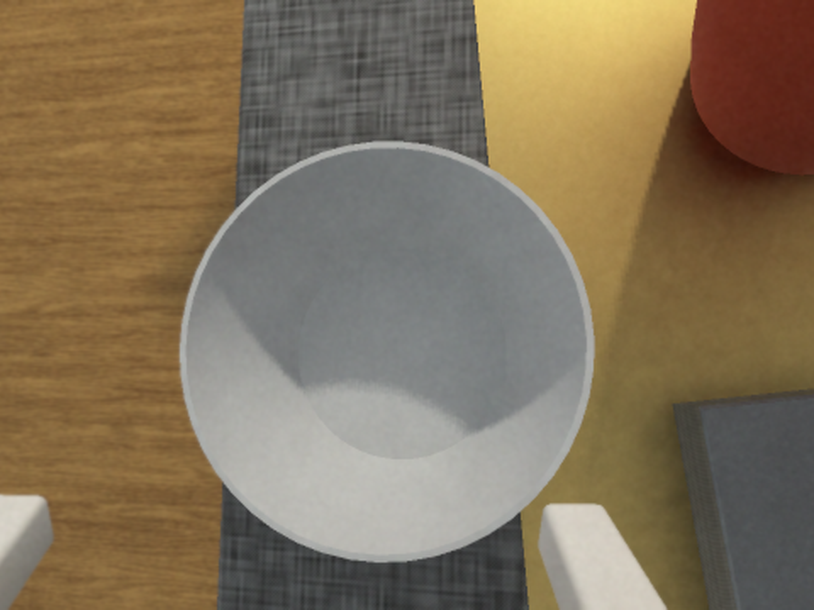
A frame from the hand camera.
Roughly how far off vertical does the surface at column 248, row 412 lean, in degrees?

~24 deg

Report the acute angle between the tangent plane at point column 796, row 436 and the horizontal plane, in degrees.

~0 deg

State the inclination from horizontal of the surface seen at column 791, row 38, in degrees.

~87 deg

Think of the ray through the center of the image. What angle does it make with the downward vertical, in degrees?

~11 deg

